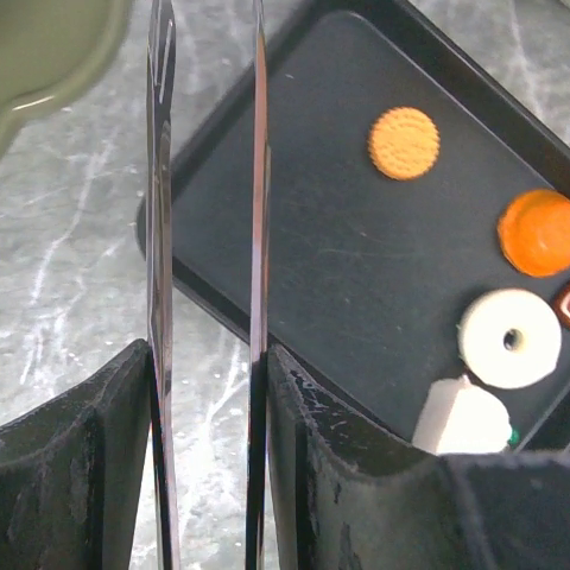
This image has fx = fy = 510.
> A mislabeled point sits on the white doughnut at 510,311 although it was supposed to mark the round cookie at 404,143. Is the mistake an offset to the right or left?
Right
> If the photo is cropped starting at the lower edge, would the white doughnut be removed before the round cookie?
Yes
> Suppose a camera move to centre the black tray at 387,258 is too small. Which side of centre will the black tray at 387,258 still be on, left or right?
Right
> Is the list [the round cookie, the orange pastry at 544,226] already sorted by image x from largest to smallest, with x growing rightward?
No
